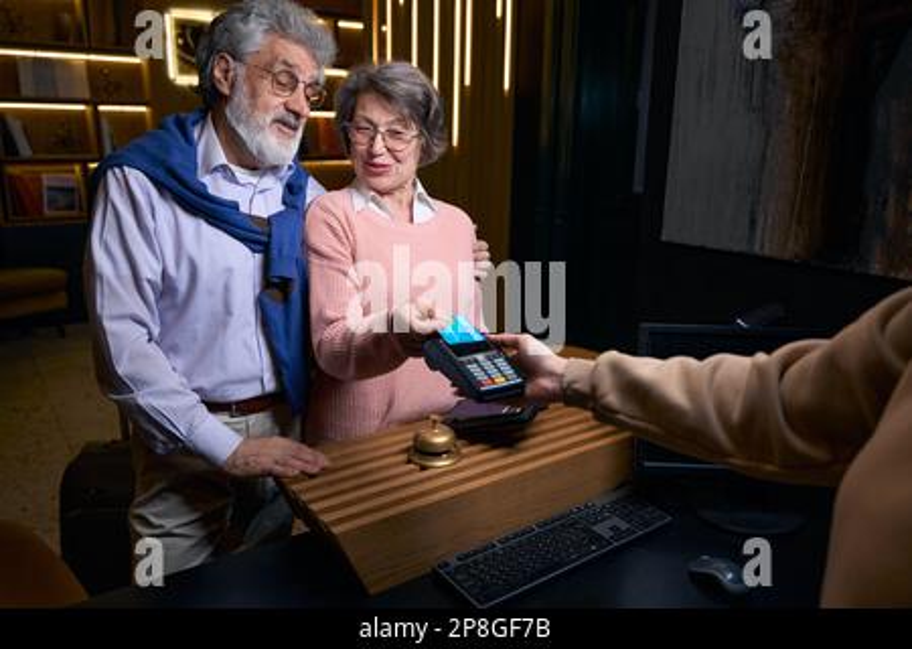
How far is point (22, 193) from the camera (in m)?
4.977
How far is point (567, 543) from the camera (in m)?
1.081
